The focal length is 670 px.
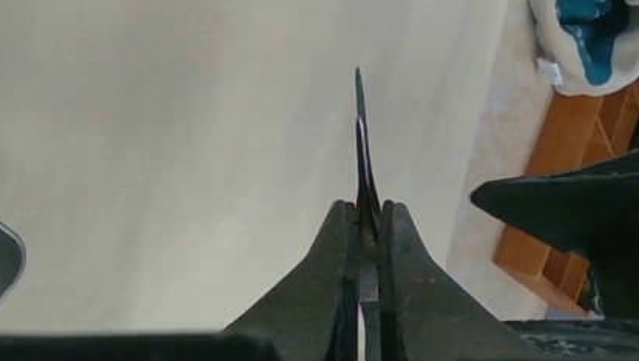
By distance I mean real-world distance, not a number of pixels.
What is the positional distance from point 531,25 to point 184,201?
398 millimetres

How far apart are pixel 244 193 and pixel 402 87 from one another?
0.146 m

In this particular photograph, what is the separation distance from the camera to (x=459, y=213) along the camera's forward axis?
561 millimetres

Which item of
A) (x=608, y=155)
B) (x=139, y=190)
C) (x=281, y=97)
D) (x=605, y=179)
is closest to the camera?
(x=605, y=179)

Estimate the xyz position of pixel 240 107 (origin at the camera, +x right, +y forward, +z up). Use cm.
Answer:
(-3.8, 32.2, 3.6)

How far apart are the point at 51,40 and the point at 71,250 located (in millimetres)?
84

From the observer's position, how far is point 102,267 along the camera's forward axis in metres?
0.288

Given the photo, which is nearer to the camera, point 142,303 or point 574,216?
point 574,216

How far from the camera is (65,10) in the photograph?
24.0cm

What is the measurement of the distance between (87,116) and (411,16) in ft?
0.752

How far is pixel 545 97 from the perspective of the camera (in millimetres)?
652

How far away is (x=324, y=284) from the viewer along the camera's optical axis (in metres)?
0.096

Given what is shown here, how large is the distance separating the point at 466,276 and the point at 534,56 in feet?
0.702

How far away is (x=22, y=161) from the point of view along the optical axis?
246mm

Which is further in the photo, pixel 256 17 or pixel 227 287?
pixel 227 287

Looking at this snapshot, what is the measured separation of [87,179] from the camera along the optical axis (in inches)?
10.59

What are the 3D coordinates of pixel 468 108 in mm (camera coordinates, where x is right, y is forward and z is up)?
(118, 517, 57)

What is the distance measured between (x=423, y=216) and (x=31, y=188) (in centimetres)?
31.8

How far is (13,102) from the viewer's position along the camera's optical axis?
9.32 inches

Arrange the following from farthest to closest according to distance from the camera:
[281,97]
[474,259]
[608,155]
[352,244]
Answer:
[608,155] → [474,259] → [281,97] → [352,244]

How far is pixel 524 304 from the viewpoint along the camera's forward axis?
0.760 metres

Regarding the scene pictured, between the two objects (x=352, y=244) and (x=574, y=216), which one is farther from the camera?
(x=574, y=216)

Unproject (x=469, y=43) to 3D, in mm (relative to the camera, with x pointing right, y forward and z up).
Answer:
(114, 491, 103)
